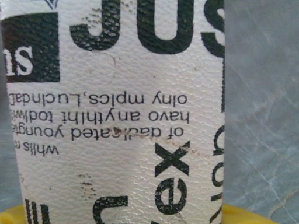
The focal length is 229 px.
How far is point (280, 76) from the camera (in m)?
0.117
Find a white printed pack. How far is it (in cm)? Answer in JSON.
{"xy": [119, 105], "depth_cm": 5.4}
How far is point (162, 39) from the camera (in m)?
0.053
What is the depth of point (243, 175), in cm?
12.4
